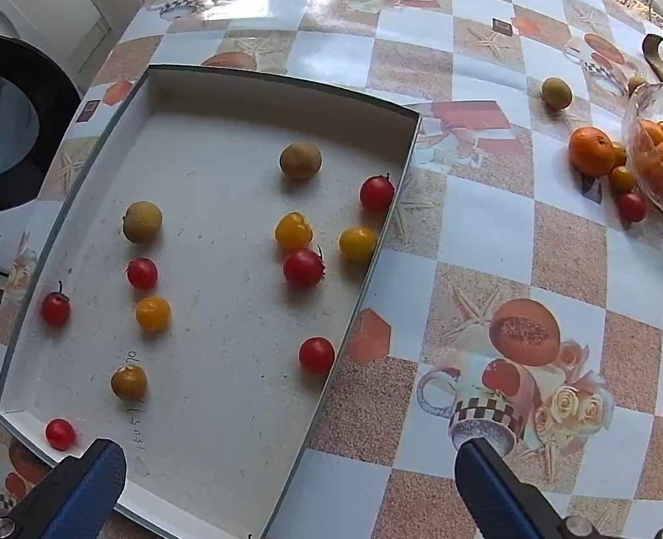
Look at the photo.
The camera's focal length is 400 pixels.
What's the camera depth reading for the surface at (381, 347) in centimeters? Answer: approximately 22.8 centimetres
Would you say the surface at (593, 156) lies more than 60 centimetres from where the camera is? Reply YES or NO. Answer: NO
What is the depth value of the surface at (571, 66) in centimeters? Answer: approximately 29.2 centimetres
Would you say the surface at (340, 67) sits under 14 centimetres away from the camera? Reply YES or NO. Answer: NO
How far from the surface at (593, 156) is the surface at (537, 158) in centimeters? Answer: approximately 4.5 centimetres
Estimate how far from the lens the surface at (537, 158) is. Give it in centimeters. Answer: approximately 26.2 centimetres
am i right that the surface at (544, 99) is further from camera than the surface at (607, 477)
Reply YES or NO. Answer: YES
